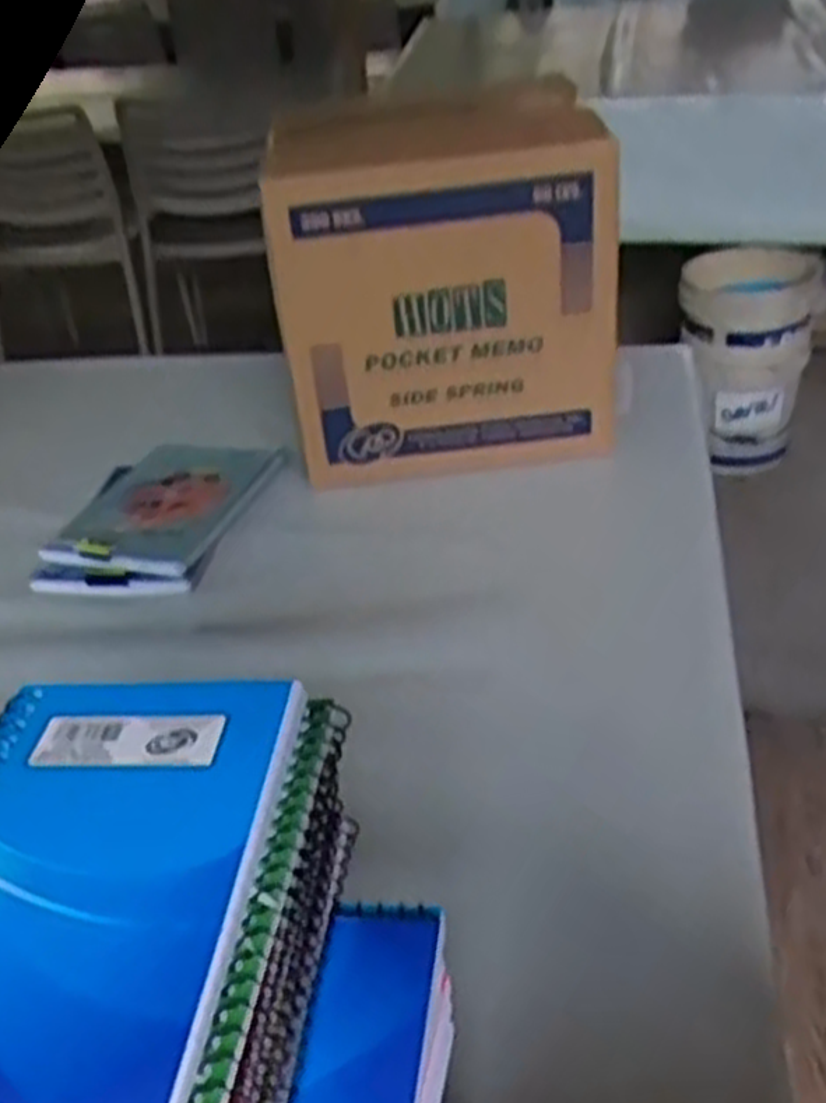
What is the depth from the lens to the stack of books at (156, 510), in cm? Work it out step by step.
Edge pixels: (32, 589), (281, 452)
True size across the line of sight ~ 27.2 cm
Apparent size = sqrt((281 - 32)**2 + (589 - 452)**2) = 284 px
Focal length ~ 1110 px
Depth = focal length * true size / apparent size = 1110 * 27.2 / 284 = 106.3 cm
